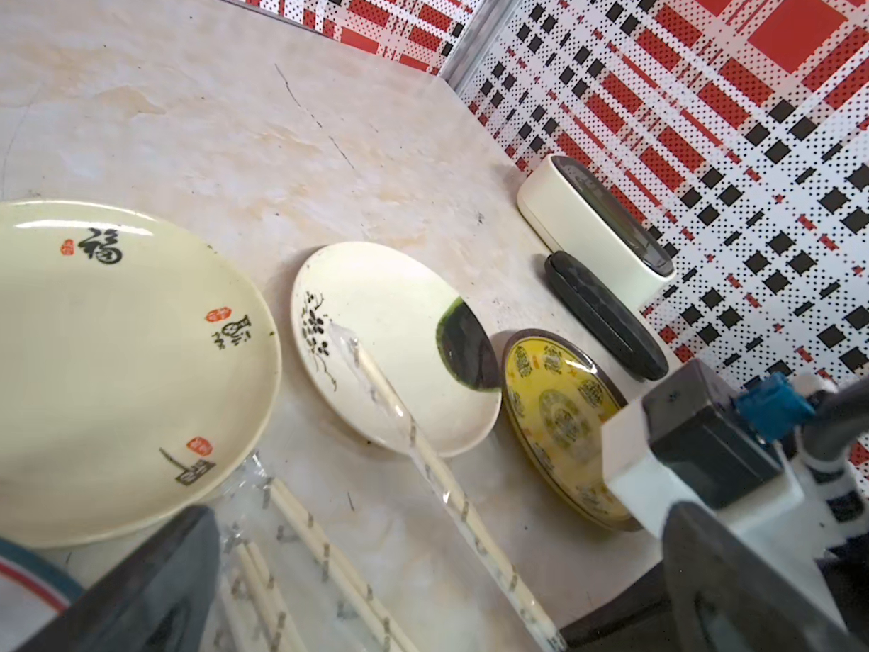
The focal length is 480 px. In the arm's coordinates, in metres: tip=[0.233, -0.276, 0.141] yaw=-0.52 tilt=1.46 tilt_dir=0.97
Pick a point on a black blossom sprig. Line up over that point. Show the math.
Black blossom sprig: at (315, 324)
Spot straight below the gripper: below the image
Error right in the image ≈ -0.008 m
Error up in the image ≈ 0.161 m
Image right, in the arm's axes = (cos(yaw), sin(yaw)) = (cos(-0.52), sin(-0.52)) = (0.868, -0.497)
Image up, in the arm's axes = (-sin(yaw), cos(yaw)) = (0.497, 0.868)
Move = error right × image right + error up × image up = -0.008 × (0.868, -0.497) + 0.161 × (0.497, 0.868) = (0.073, 0.144) m
Goal = tip + move = (0.233, -0.276) + (0.073, 0.144) = (0.306, -0.132) m
Length of the move = √(0.073² + 0.144²) = 0.161 m
Already lined up (within 0.02 m)? 0.161 ≥ 0.02, so no
